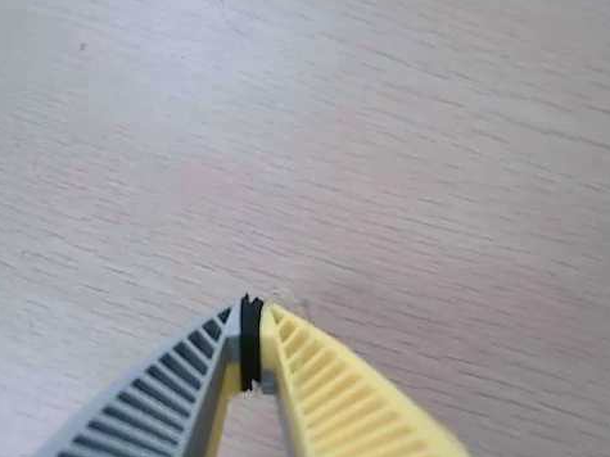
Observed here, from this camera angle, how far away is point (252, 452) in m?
0.145

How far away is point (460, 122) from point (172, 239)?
8.0 centimetres

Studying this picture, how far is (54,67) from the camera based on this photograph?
0.154m

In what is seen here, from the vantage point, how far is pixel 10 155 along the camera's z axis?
151 millimetres

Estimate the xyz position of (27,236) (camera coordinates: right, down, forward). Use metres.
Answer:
(-0.072, 0.002, 0.149)

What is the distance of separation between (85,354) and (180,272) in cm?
3.2

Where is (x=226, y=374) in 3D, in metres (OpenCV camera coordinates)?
(-0.015, 0.028, 0.111)

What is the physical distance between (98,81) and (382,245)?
8.7 cm

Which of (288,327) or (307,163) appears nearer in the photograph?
(288,327)

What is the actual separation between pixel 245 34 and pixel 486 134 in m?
0.068

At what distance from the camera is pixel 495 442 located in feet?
0.488

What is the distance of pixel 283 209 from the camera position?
150 mm

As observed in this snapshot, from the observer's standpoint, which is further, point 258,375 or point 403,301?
point 403,301

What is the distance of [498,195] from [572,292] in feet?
0.100

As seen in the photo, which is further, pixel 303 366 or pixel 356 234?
pixel 356 234

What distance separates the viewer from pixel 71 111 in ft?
0.500

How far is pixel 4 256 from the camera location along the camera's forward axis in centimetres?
14.9

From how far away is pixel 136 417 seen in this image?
0.089 m

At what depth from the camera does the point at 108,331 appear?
147 mm

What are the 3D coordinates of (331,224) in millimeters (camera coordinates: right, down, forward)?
(7, -1, 151)
